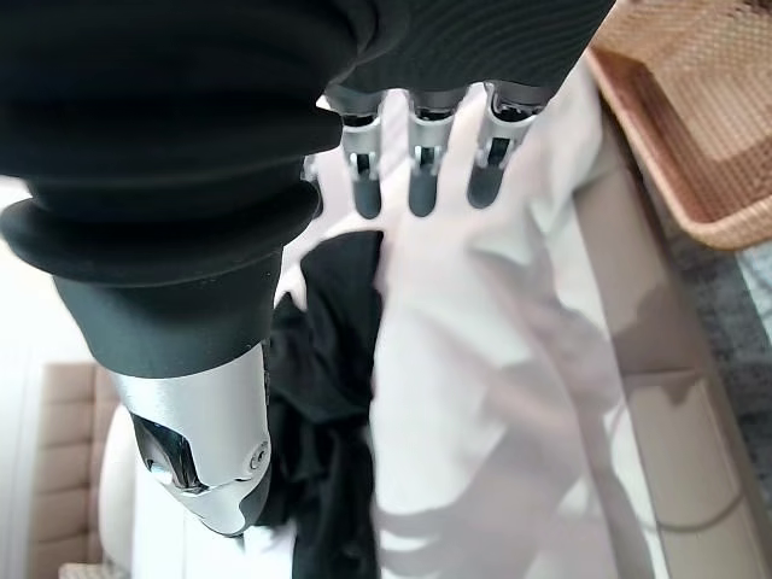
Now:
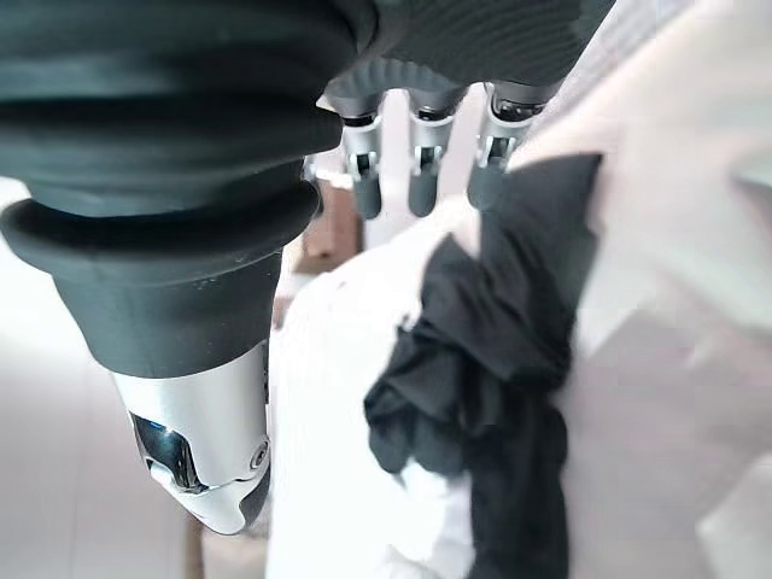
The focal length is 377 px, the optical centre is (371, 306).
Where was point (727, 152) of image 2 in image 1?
[467, 233]
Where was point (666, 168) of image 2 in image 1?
[428, 243]
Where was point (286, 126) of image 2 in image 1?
on the gripper
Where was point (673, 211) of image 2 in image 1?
[434, 277]
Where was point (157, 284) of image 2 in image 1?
on the gripper
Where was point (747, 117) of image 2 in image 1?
hidden
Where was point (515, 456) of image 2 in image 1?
[328, 496]
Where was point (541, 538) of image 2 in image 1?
[353, 572]
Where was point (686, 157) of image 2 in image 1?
[441, 236]
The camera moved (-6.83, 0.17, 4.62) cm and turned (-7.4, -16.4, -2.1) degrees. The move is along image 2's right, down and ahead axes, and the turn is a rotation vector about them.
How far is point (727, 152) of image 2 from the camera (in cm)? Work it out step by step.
Same point in image 1: (467, 233)
Lens distortion: small
With the camera's turn undone = (467, 233) rotated by (7.4, 16.4, 2.1) degrees = (605, 174)
Disparity in x = 605 − 727 = -122 px
Pixels from centre = 605 − 371 = 234 px
Depth = (focal length × move right − pixels from centre × move ahead) ÷ disparity = (377 × (-6.83) − 234 × 4.62) ÷ (-122) = (-2574.91 − 1081.08) ÷ (-122) = -3655.99 ÷ (-122) = 30.0 cm
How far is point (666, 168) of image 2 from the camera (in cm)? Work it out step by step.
Same point in image 1: (428, 243)
Lens distortion: small
With the camera's turn undone = (428, 243) rotated by (7.4, 16.4, 2.1) degrees = (555, 187)
Disparity in x = 555 − 666 = -111 px
Pixels from centre = 555 − 371 = 184 px
Depth = (focal length × move right − pixels from centre × move ahead) ÷ disparity = (377 × (-6.83) − 184 × 4.62) ÷ (-111) = (-2574.91 − 850.08) ÷ (-111) = -3424.99 ÷ (-111) = 30.9 cm
